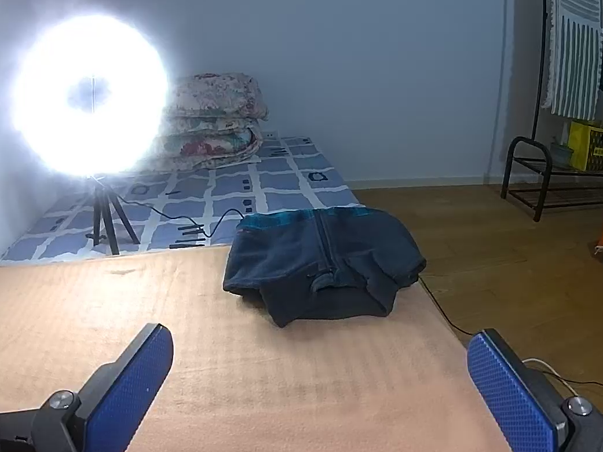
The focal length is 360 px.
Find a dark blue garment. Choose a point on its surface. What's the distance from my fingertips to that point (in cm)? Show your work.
Where the fingertips would meet: pixel (319, 312), depth ≈ 12.9 cm
Dark blue garment: pixel (338, 262), depth ≈ 55.5 cm
Ahead = object depth − fingertip depth = 55.5 − 12.9 = 42.6 cm
Right of the fingertips ≈ 3.3 cm
Down from the fingertips ≈ 4.0 cm
Straight-line distance = √(ahead² + right² + down²) = √(42.6² + 3.3² + 4.0²) = 42.9 cm
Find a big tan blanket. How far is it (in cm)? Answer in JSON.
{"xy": [306, 445], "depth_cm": 33.9}
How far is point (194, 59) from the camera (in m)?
1.490
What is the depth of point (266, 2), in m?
1.436
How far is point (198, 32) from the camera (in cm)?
144.0
